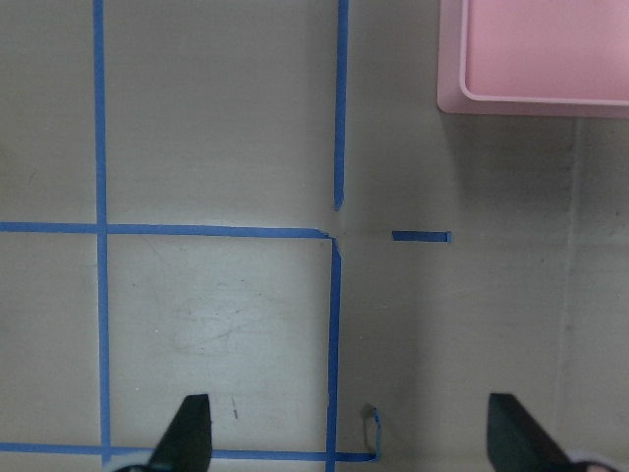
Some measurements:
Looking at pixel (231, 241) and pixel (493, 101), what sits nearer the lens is pixel (493, 101).
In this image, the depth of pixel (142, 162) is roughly four hundred sixty-one millimetres.
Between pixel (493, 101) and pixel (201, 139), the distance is two hundred seventy-four millimetres.
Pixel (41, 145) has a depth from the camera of four hundred sixty millimetres.
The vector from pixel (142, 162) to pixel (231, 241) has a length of one hundred twenty millimetres.
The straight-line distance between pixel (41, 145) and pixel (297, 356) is three hundred thirty-eight millimetres.
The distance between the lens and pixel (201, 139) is four hundred fifty-nine millimetres.
